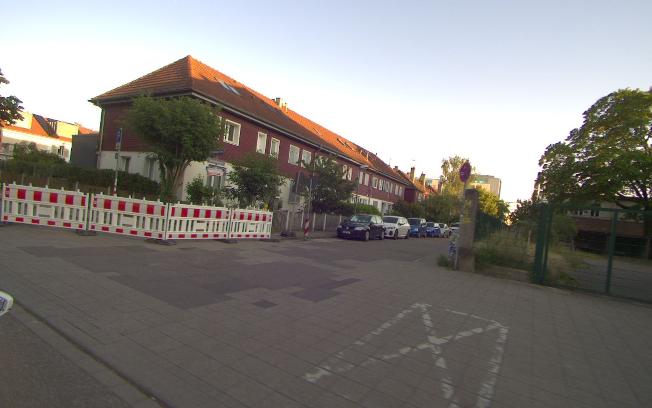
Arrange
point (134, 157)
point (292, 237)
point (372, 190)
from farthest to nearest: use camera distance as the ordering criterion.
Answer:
point (372, 190)
point (134, 157)
point (292, 237)

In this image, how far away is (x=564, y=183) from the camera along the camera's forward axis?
106 ft

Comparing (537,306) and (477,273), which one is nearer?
(537,306)

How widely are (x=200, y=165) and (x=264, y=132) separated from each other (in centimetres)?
513

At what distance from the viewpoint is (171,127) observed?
13239 millimetres

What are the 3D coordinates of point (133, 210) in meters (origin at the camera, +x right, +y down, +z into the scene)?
(-5.32, -0.07, 9.19)

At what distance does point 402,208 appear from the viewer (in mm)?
38683

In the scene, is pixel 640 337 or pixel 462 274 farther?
pixel 462 274

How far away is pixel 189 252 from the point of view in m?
8.38

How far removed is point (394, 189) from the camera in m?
41.8

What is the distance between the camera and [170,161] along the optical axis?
45.9 feet

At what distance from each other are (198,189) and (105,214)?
130 inches

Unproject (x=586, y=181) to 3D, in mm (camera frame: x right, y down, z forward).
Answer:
(24309, -2903, 31411)

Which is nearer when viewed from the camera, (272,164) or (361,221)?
(272,164)

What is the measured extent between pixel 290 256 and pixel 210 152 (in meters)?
6.09

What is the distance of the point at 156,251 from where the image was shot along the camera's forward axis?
8.10 m

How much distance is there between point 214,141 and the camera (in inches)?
578

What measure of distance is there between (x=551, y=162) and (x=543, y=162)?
3.01 meters

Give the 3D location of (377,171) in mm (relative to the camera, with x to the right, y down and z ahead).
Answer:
(5229, -4236, 35356)

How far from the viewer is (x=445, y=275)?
9016 mm

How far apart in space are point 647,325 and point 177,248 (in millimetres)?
10238

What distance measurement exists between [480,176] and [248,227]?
2168 inches

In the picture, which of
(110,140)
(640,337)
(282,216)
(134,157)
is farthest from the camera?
(110,140)
